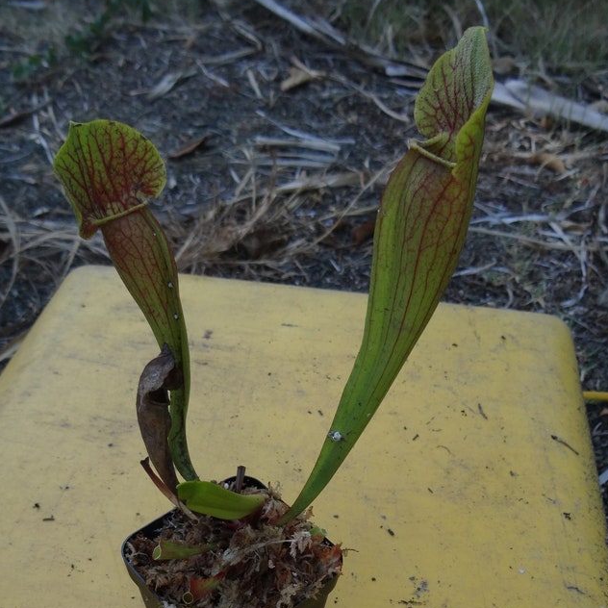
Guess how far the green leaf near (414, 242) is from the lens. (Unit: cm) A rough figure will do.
35cm

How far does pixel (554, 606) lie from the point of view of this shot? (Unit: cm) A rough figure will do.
54cm

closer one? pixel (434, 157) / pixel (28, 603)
pixel (434, 157)

